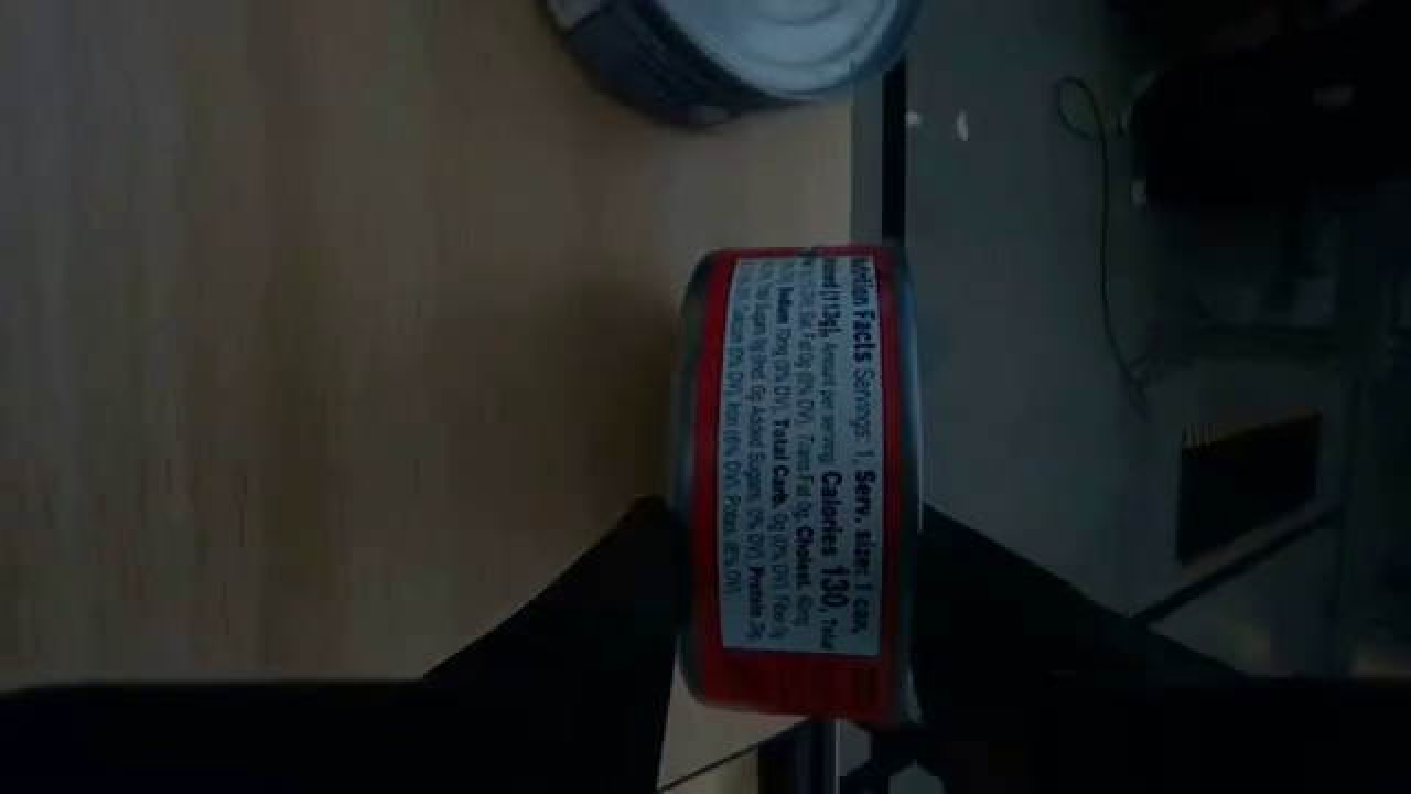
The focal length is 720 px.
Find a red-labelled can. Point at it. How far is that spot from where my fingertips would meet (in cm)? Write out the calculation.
Where the fingertips would meet: pixel (778, 521), depth ≈ 10.9 cm
Red-labelled can: pixel (805, 486), depth ≈ 9.0 cm
Forward = object depth − fingertip depth = 9.0 − 10.9 = -1.9 cm
Right of the fingertips ≈ 0.2 cm
Down from the fingertips ≈ -0.8 cm
Total distance = √(forward² + right² + down²) = √((-1.9)² + 0.2² + (-0.8)²) = 2.1 cm
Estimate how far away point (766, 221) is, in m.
0.176
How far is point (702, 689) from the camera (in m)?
0.099
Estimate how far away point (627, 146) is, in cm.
15.2
